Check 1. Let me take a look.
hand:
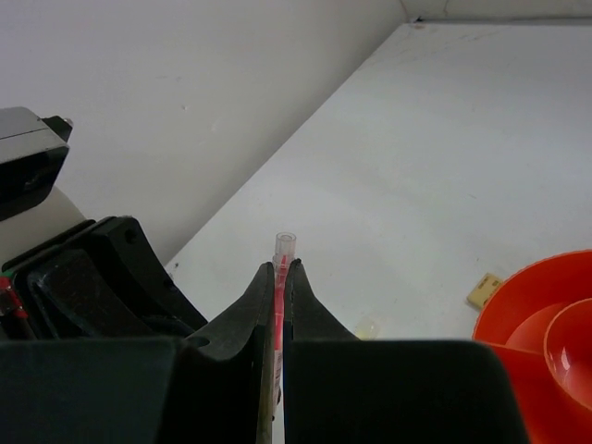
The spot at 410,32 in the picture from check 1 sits 67.7 cm from the camera.
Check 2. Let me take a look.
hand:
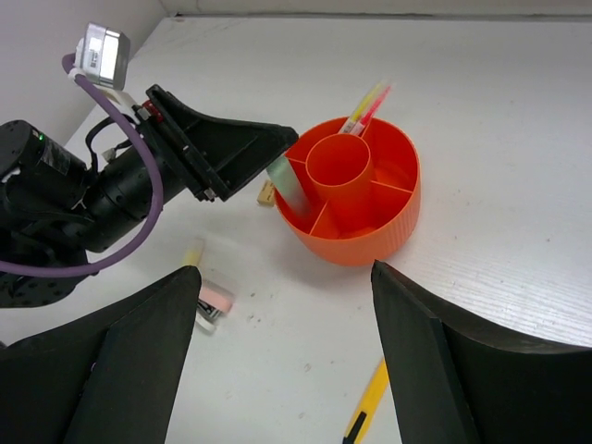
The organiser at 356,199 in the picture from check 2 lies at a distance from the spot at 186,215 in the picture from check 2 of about 28.1 cm.
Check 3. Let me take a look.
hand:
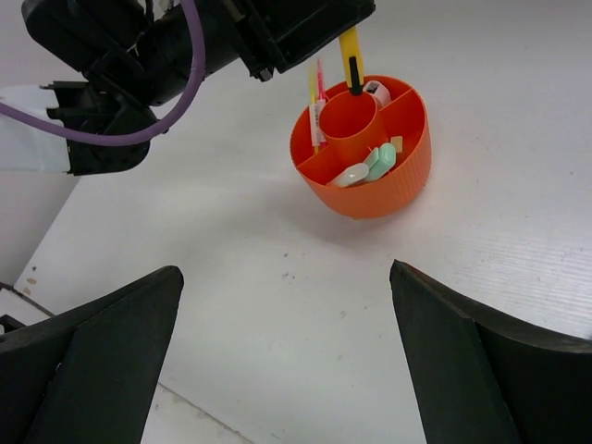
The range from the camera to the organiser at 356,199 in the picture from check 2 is 35.4 cm.
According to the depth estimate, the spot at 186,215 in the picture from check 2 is 53.1 cm from the camera.
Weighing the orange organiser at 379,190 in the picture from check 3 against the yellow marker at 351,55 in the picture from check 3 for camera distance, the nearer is the yellow marker.
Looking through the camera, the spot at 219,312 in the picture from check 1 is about 54.1 cm away.
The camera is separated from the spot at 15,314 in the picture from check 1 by 14.9 cm.
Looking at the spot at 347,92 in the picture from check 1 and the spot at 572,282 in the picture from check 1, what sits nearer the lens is the spot at 572,282 in the picture from check 1.
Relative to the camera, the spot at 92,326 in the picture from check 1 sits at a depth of 14.9 cm.
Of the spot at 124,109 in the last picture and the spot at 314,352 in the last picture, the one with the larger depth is the spot at 314,352 in the last picture.
